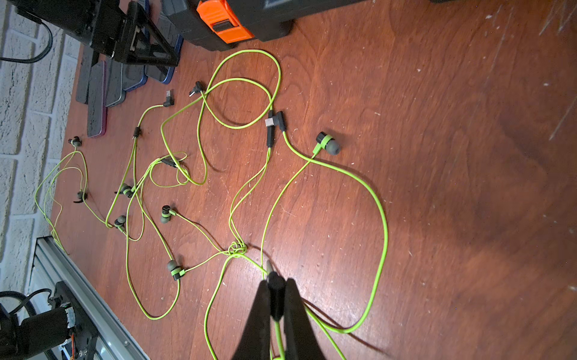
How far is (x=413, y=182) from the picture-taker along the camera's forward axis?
0.487ft

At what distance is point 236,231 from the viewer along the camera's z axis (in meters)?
0.207

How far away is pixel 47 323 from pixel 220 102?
0.486m

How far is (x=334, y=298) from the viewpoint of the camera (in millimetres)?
170

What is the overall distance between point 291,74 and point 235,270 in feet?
0.663

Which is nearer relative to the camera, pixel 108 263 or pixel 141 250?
pixel 141 250

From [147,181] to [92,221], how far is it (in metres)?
0.197

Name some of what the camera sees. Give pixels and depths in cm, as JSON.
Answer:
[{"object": "dark plug", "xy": [274, 277], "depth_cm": 8.9}]

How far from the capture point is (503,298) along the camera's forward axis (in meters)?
0.123

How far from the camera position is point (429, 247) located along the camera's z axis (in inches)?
5.57

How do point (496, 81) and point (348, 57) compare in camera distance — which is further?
point (348, 57)

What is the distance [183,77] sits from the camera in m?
0.290

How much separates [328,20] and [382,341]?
0.838ft

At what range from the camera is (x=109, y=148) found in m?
0.384

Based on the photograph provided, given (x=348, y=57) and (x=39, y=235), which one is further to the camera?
(x=39, y=235)

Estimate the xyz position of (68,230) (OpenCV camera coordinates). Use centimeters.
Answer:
(-46.7, 11.2, 45.1)

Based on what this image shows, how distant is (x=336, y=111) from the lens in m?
0.180

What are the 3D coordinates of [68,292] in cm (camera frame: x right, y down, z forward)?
(-42.0, 21.8, 40.6)
